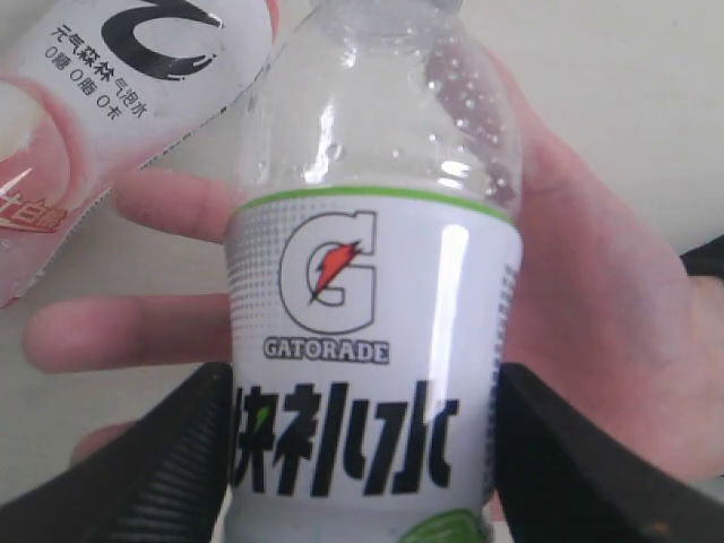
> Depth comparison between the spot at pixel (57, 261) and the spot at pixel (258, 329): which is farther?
The spot at pixel (57, 261).
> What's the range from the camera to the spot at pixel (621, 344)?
14.8 centimeters.
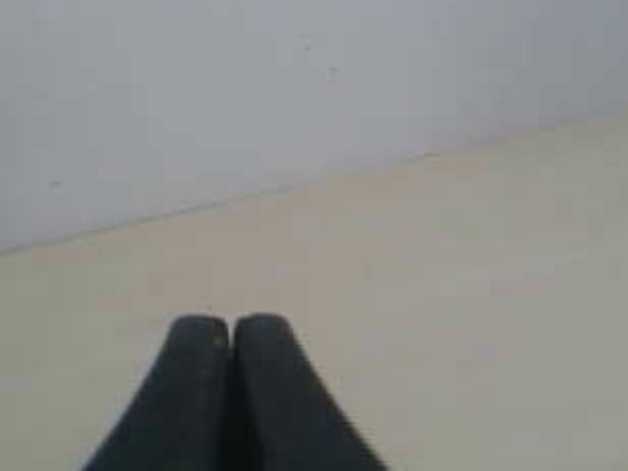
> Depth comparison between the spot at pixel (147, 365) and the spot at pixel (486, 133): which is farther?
The spot at pixel (486, 133).
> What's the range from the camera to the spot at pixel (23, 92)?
67.3 centimeters.
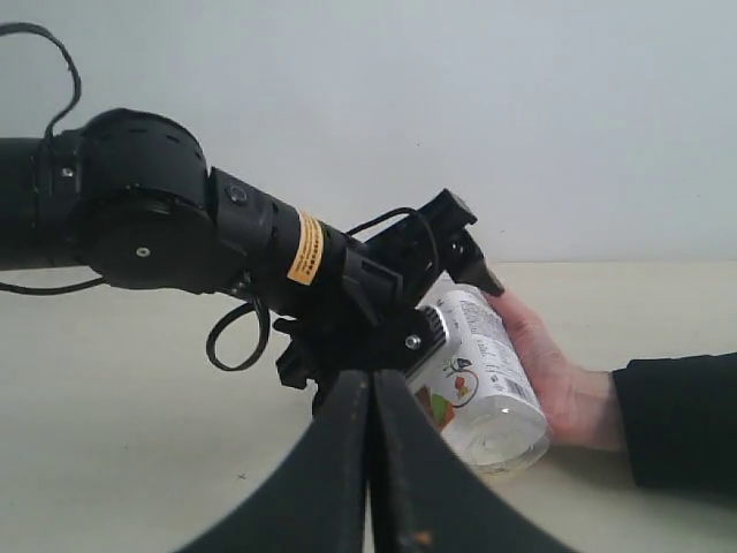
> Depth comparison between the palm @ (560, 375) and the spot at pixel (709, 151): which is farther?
The spot at pixel (709, 151).
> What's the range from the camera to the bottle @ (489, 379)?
36.2 centimeters.
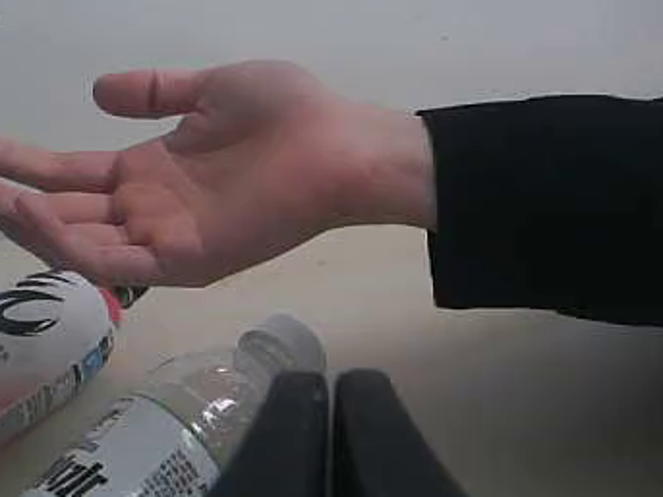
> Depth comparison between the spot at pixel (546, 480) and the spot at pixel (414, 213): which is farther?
The spot at pixel (546, 480).
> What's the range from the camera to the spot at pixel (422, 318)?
52.4 centimeters.
